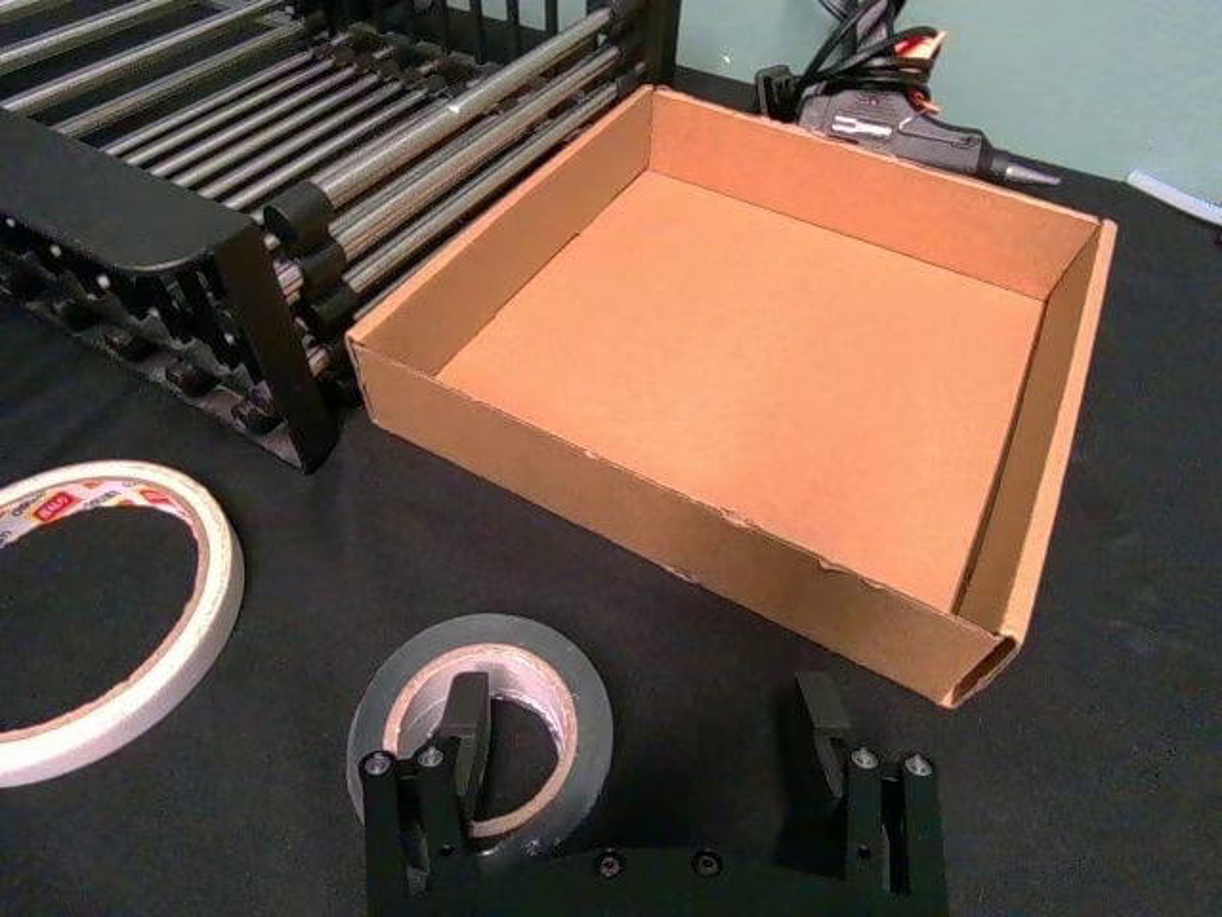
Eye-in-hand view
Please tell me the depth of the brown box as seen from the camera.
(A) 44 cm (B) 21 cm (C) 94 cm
B
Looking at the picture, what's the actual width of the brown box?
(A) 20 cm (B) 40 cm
A
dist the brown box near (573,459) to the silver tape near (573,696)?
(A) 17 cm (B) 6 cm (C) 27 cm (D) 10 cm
B
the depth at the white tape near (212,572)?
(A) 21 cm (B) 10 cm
A
